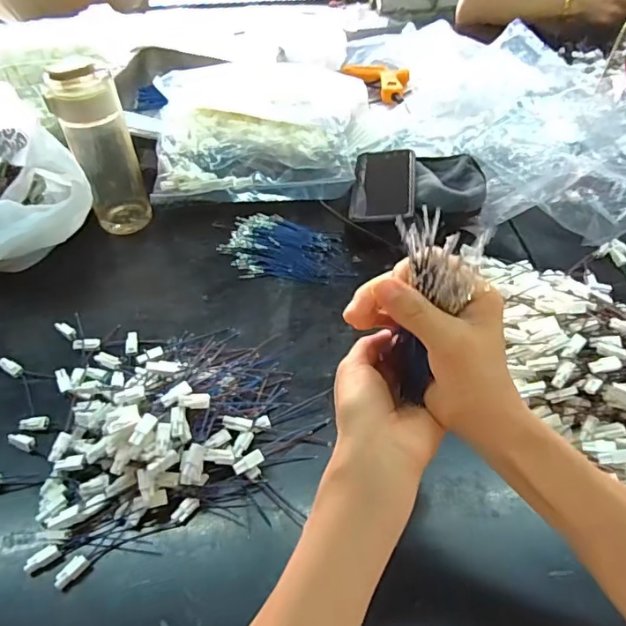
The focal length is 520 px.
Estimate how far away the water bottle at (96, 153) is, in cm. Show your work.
Edges: (64, 59), (140, 231)
Physical size across the view ≈ 22.0 cm
Size in pixels = sqrt((140 - 64)^2 + (231 - 59)^2) = 188 px
Depth = focal length * physical size / size in pixels = 520 * 22.0 / 188 = 60.9 cm
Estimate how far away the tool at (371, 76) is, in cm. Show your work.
Edges: (340, 70), (409, 81)
Physical size across the view ≈ 11.5 cm
Size in pixels = sqrt((409 - 340)^2 + (81 - 70)^2) = 70 px
Depth = focal length * physical size / size in pixels = 520 * 11.5 / 70 = 85.4 cm
